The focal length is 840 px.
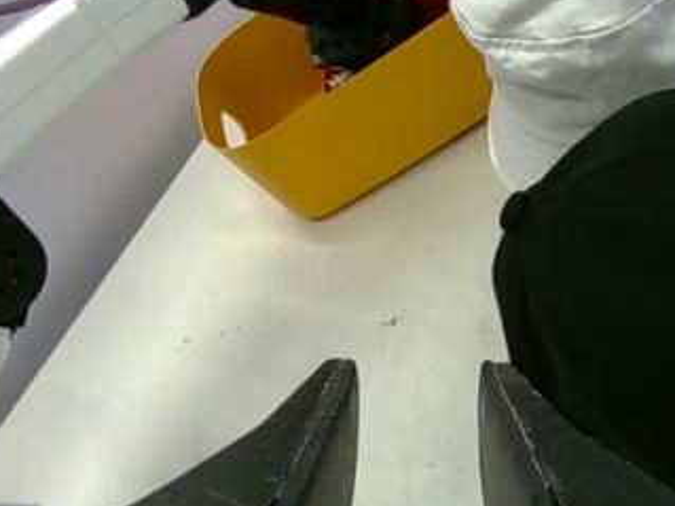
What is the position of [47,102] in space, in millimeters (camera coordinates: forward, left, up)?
(528, 176, 92)

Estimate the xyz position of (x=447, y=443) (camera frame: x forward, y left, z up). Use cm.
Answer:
(54.4, -7.3, -12.5)

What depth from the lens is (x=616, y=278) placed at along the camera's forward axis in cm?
26.5

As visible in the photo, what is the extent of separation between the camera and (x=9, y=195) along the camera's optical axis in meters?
0.884

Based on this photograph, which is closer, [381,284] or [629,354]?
[629,354]

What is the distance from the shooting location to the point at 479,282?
2.018ft

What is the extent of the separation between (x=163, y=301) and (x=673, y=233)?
63.8cm

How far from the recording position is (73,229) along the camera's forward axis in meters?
0.934

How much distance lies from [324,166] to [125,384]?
0.899 feet

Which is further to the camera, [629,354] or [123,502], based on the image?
[123,502]

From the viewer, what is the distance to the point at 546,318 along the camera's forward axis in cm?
28.7

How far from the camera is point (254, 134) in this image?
0.843 metres

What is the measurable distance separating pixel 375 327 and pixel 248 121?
29.3cm

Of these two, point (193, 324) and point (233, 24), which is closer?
point (193, 324)

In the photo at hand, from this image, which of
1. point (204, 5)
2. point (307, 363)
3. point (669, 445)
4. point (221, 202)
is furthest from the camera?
point (221, 202)

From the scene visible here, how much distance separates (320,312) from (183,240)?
0.241m

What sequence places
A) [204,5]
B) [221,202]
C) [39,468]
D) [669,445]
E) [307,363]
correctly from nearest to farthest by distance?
1. [669,445]
2. [204,5]
3. [307,363]
4. [39,468]
5. [221,202]

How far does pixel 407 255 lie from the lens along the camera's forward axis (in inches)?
26.62

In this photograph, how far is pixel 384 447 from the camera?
1.878ft

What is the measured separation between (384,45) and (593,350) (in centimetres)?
46.5

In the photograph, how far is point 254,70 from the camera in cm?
84.8

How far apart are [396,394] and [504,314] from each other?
0.285 m

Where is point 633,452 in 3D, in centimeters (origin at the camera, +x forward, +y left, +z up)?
(27.0, -9.9, -6.7)
